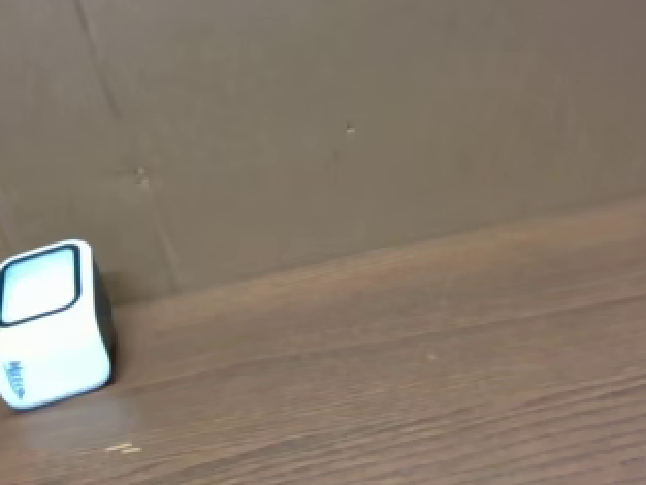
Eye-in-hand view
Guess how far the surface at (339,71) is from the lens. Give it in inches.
23 inches
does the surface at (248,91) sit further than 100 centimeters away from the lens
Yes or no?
No
